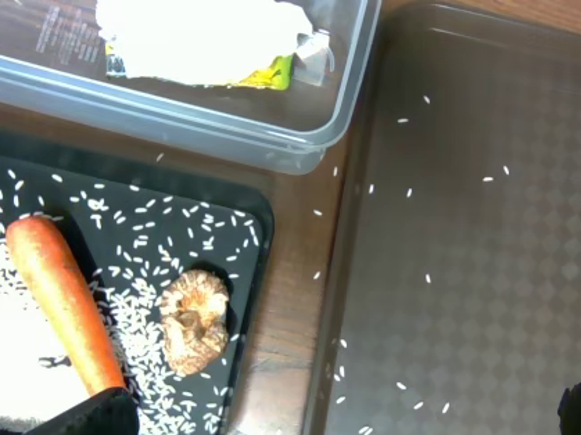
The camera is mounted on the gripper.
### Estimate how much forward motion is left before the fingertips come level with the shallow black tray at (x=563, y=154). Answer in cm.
Roughly 26.7 cm ahead of the tips.

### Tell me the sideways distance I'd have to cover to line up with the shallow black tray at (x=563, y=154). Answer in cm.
It comes to 16.2 cm right.

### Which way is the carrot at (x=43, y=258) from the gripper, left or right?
From what I can see, left.

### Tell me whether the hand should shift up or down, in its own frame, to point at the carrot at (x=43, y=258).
Go down.

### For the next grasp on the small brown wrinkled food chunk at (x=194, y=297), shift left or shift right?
Left, no doubt.

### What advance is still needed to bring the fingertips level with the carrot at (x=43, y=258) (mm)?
Approx. 165 mm.

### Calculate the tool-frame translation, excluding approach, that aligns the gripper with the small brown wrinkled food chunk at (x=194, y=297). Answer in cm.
It's 9.7 cm left and 7.9 cm down.

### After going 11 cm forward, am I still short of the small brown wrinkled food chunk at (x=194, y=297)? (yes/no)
yes

